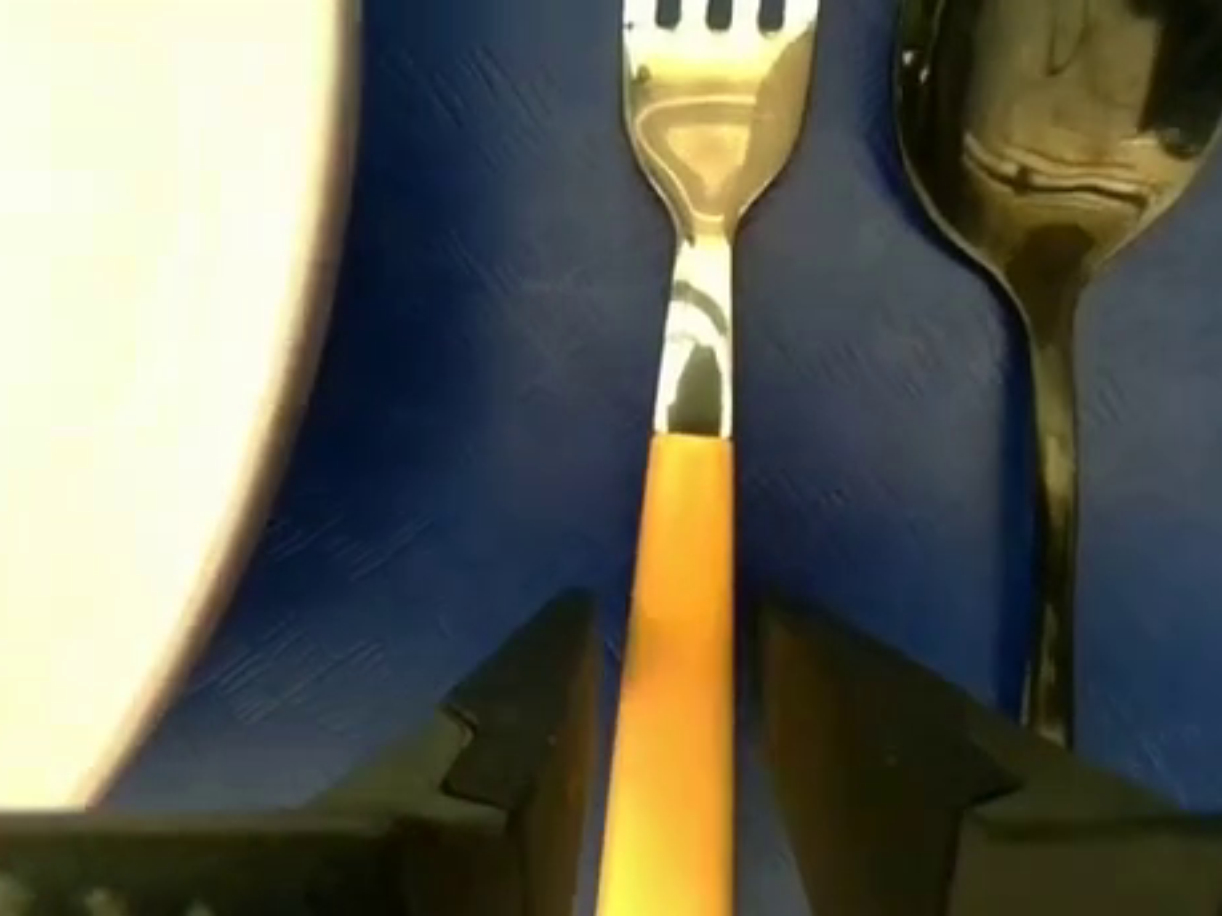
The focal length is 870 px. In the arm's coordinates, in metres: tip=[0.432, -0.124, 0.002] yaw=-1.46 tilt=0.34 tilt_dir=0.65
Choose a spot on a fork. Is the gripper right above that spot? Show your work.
Fork: at (674, 507)
Going straight down, the gripper lands at: (688, 630)
Gap right in the image ≈ -0.001 m
Gap up in the image ≈ 0.015 m
Image right, in the arm's axes = (cos(yaw), sin(yaw)) = (cos(-1.46), sin(-1.46)) = (0.111, -0.994)
Image up, in the arm's axes = (-sin(yaw), cos(yaw)) = (0.994, 0.111)
Move = gap right · image right + gap up · image up = -0.001 · (0.111, -0.994) + 0.015 · (0.994, 0.111) = (0.015, 0.003) m
New position = tip + move = (0.432, -0.124) + (0.015, 0.003) = (0.447, -0.121) m
Distance to move = √(0.015² + 0.003²) = 0.015 m
Lined up (within 0.02 m)? 0.015 < 0.02, so yes
